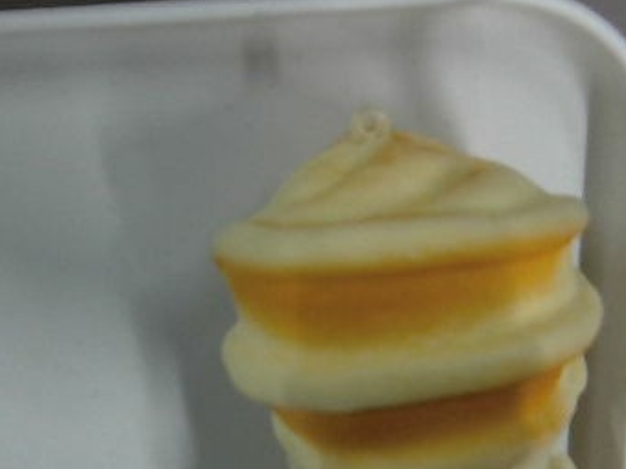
**Question:** What's the depth of the point at (54,401) in this frame? Use a full sentence.
**Answer:** Along the camera's viewing axis, the point at (54,401) is 0.185 m out.

**Question:** What's the depth of the point at (178,331) in this frame? Use a full sentence.
**Answer:** Along the camera's viewing axis, the point at (178,331) is 0.178 m out.

**Question:** What's the depth of the point at (445,246) in this frame? Use a full sentence.
**Answer:** Along the camera's viewing axis, the point at (445,246) is 0.134 m out.

